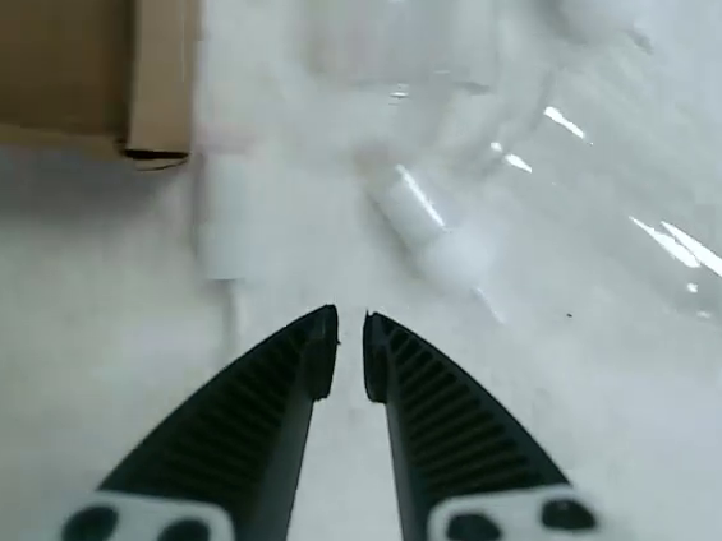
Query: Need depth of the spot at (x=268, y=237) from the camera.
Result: I'd estimate 0.199 m.
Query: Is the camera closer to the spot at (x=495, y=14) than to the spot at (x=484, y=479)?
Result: No.
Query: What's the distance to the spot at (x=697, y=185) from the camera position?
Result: Roughly 0.194 m.
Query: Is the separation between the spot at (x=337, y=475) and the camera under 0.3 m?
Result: Yes.
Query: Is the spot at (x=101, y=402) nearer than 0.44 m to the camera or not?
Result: Yes.
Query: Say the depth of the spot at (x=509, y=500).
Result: Roughly 0.081 m.
